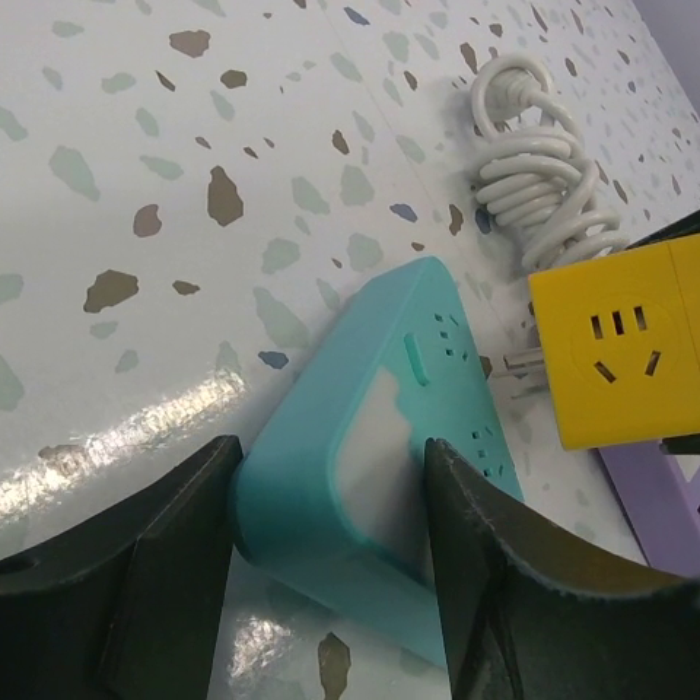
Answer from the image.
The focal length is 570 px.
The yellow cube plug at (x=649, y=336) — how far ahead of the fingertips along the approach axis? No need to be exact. 0.04 m.
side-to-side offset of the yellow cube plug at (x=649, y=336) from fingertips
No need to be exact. Right by 0.10 m.
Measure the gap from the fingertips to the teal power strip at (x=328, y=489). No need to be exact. 0.03 m.
